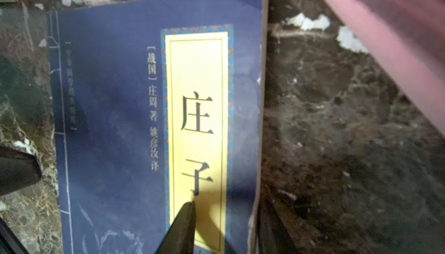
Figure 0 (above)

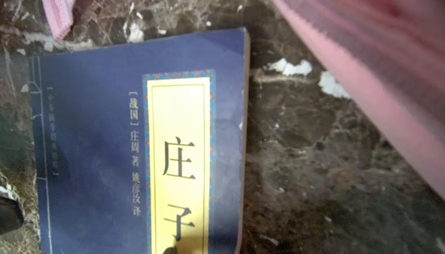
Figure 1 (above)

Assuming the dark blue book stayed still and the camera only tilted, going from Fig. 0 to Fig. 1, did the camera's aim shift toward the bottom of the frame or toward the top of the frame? toward the top of the frame
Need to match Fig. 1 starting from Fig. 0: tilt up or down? up
